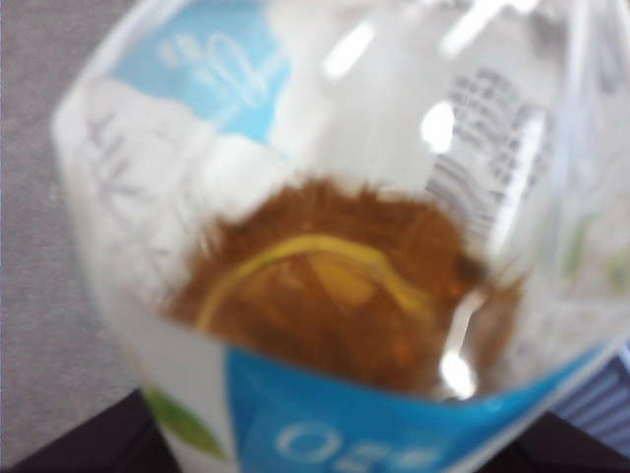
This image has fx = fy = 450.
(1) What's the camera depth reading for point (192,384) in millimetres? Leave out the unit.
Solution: 94
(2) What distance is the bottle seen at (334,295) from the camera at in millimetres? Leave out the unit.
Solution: 195
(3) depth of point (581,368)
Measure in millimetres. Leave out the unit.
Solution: 185
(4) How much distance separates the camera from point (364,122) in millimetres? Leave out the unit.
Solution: 250
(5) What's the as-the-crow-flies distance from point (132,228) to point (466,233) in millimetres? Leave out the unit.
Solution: 167
